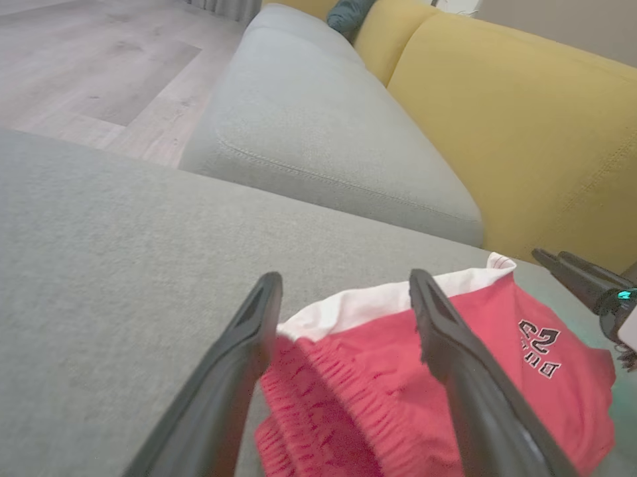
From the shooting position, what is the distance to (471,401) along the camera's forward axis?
0.06 metres

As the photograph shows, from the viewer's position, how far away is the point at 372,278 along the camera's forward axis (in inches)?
10.97

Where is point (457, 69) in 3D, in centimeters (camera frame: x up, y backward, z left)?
(50.2, -94.0, -41.0)

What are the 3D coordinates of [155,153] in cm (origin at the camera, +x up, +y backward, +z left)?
(25.6, -101.6, 48.7)

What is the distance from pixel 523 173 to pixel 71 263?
0.71 meters

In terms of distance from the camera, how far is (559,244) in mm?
568

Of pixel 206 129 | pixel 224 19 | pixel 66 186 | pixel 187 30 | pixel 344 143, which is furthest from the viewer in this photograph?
pixel 224 19

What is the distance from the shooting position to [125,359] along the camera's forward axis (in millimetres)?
165

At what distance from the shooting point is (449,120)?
90.9 centimetres

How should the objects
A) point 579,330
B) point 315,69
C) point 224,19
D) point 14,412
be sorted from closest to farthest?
point 14,412 < point 579,330 < point 315,69 < point 224,19

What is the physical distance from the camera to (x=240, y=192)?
1.103ft

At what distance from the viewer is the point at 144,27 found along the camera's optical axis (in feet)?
6.50

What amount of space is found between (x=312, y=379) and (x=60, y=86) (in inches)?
55.87

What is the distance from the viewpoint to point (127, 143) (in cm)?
100.9

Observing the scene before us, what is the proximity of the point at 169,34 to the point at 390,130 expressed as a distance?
2.00m

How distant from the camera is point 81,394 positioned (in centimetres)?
14.8

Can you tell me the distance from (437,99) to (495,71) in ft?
0.77

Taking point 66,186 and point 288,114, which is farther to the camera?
point 288,114

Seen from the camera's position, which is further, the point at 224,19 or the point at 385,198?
the point at 224,19

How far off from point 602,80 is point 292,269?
665mm

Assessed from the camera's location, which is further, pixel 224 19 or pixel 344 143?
pixel 224 19

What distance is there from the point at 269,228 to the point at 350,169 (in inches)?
11.03

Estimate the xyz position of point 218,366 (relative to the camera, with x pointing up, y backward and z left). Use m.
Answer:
(-0.028, -0.071, 0.022)
